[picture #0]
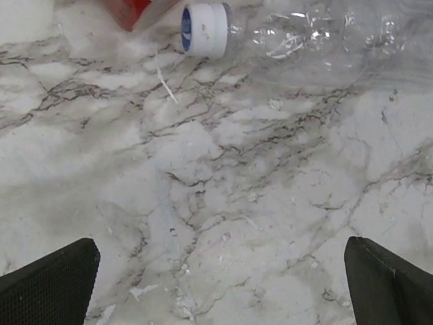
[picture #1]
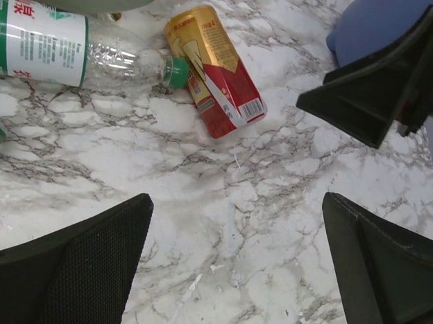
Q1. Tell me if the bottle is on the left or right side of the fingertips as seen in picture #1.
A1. left

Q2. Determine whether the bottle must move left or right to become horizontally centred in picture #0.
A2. left

